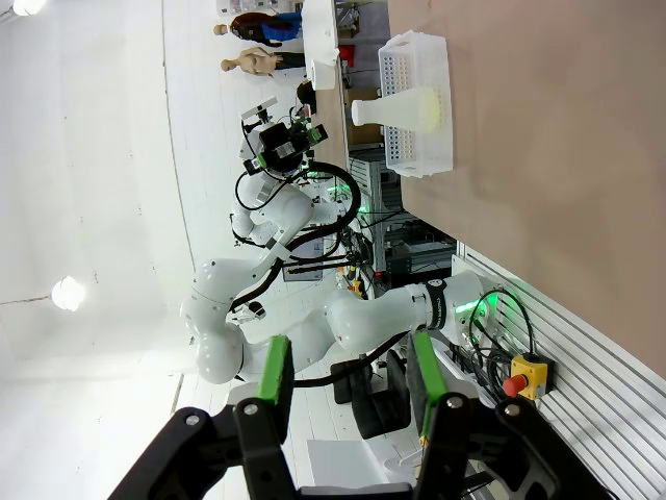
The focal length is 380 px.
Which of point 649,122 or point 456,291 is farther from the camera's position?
point 456,291

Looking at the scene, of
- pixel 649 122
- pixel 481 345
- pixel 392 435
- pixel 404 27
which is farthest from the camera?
pixel 392 435

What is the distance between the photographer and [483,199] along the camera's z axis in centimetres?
62.1

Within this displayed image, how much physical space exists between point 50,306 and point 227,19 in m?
4.231

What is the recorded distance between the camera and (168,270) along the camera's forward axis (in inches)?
168.05

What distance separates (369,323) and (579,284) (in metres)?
0.471

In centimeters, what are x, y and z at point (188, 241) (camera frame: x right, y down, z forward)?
(-171.7, -16.8, 423.4)

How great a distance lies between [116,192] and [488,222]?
4370 mm

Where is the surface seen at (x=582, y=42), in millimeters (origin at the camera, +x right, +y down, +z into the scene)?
(285, -246, 319)

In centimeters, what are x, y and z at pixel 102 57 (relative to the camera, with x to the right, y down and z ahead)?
(-271.3, -230.6, 339.6)

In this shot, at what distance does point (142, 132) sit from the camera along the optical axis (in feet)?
12.401

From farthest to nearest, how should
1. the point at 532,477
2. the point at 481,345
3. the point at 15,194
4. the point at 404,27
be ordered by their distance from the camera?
1. the point at 15,194
2. the point at 481,345
3. the point at 404,27
4. the point at 532,477

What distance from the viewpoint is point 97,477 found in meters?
2.061

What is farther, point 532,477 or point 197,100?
point 197,100

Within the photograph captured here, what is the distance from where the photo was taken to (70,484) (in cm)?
193.2

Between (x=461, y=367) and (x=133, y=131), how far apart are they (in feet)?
13.775

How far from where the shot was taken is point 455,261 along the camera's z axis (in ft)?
3.295

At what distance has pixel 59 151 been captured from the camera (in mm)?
3557

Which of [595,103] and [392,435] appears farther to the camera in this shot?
[392,435]

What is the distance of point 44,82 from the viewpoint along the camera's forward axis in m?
3.251

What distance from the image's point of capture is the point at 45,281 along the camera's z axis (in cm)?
386.9

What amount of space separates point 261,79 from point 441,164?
12.631ft

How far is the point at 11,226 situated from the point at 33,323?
52.82 inches
